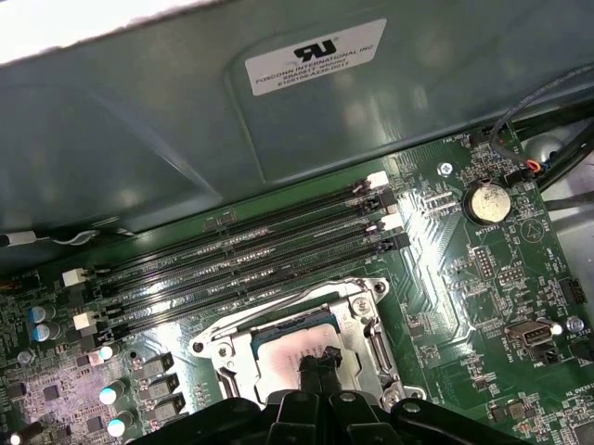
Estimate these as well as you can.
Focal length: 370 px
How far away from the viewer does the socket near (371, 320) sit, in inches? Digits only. 7.0
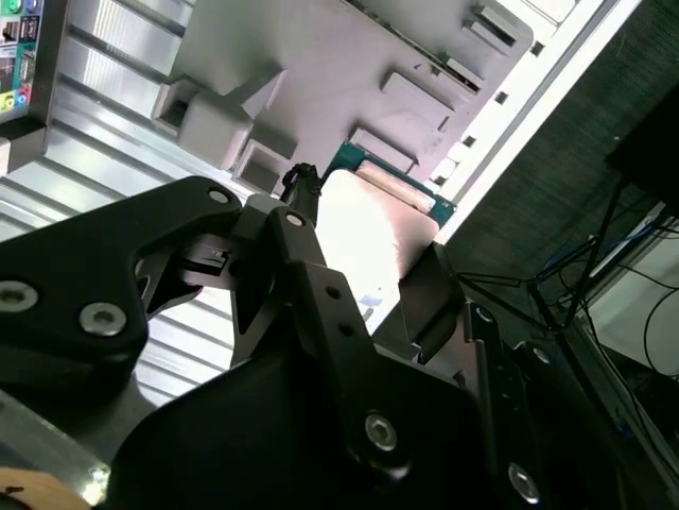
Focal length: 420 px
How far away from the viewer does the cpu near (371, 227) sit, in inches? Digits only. 5.6
